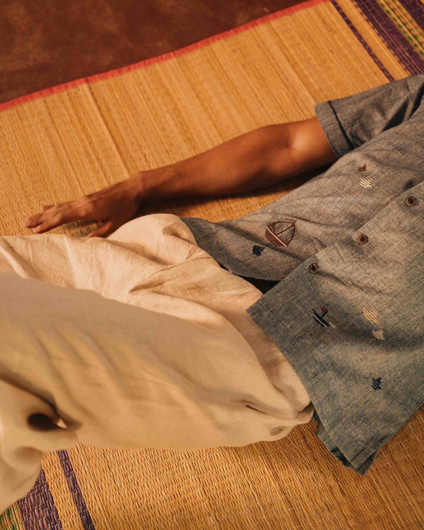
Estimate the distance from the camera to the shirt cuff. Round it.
1.8 m.

